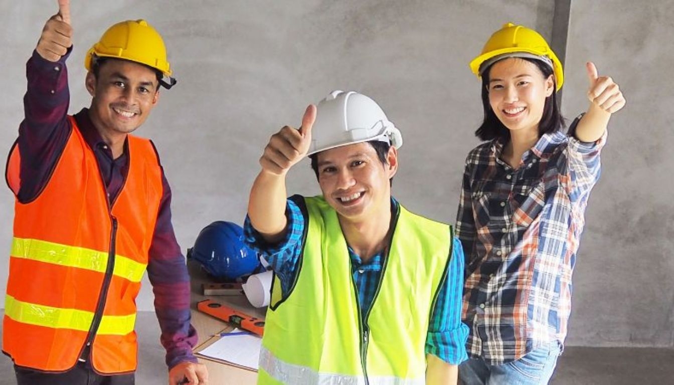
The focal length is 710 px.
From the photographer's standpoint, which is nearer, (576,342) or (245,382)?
(245,382)

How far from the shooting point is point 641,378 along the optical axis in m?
4.37

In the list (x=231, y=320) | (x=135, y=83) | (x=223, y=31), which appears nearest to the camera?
(x=135, y=83)

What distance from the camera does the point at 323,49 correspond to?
464 centimetres

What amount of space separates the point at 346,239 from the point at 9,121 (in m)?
3.51

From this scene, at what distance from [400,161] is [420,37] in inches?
33.1

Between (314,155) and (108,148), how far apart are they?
0.66 m

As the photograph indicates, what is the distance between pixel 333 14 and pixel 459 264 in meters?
3.20

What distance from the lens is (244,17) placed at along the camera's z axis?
4531 millimetres

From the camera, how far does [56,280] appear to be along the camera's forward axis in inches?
74.5

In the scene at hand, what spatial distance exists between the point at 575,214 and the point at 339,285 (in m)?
0.86

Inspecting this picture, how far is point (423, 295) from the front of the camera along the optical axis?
1.67m

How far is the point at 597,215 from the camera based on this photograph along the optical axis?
4.63 metres

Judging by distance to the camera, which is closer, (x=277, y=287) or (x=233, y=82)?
(x=277, y=287)

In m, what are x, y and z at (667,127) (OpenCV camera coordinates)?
(2.10, -0.41, 4.51)

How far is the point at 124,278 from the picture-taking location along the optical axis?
6.46 ft

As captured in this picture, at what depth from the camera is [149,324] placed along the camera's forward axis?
4648mm

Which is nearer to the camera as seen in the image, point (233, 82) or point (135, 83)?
point (135, 83)

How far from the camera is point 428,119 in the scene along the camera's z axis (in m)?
4.78

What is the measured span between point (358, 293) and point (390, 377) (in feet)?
0.69

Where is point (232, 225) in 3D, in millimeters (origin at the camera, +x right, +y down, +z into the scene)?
(-477, 151, 3250)

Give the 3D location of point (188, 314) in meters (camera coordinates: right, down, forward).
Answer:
(-0.45, 0.37, 2.13)

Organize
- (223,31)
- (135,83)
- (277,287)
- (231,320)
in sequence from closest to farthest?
1. (277,287)
2. (135,83)
3. (231,320)
4. (223,31)
